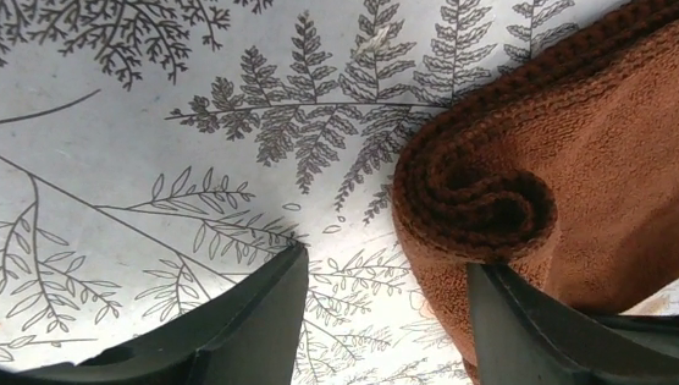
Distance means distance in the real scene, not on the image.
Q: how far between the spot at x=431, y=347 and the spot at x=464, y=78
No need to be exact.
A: 14 cm.
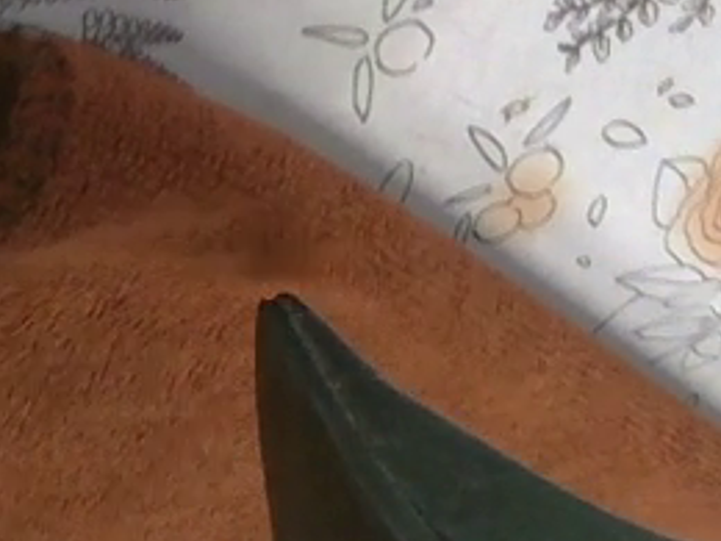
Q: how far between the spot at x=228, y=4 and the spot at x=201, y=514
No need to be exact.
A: 9 cm.
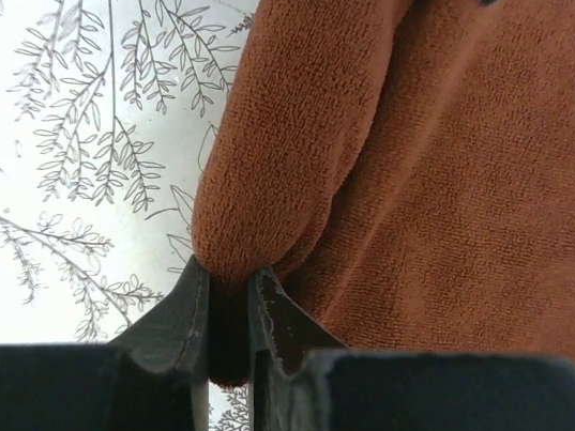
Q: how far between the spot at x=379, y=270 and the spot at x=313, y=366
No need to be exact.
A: 13 cm.
